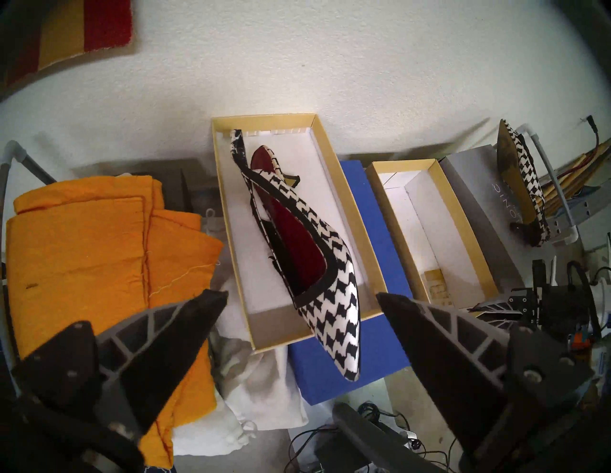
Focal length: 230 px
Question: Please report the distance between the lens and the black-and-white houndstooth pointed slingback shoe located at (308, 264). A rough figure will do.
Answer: approximately 8in

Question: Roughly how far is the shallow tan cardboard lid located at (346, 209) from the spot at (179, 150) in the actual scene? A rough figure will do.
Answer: approximately 10in

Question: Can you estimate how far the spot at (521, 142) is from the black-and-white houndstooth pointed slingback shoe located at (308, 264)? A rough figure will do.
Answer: approximately 18in

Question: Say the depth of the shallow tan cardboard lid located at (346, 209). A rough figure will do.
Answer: approximately 12in

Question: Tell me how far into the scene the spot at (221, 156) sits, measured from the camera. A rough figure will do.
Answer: approximately 11in

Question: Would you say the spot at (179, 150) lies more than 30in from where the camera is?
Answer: no

